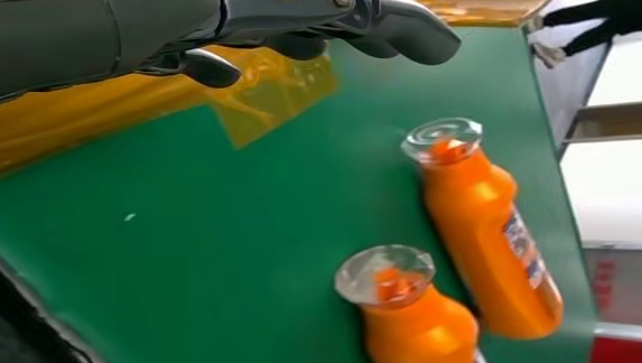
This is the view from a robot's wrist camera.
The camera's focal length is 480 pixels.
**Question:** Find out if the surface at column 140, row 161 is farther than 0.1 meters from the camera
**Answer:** Yep.

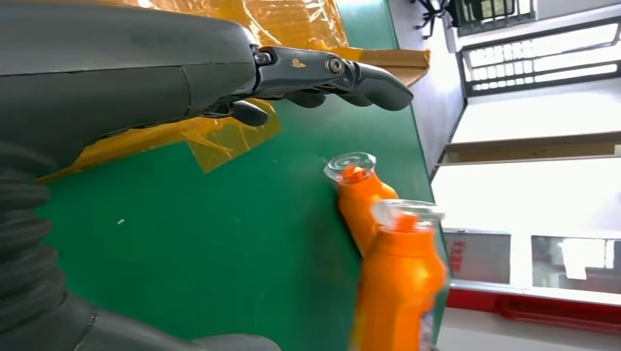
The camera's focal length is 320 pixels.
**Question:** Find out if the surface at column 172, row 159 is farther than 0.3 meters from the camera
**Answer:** Nope.

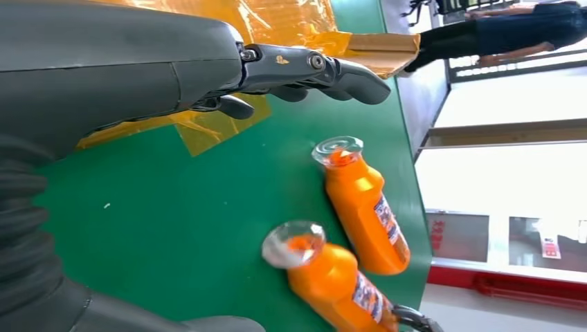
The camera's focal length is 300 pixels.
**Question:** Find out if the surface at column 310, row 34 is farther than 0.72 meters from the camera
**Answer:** Nope.

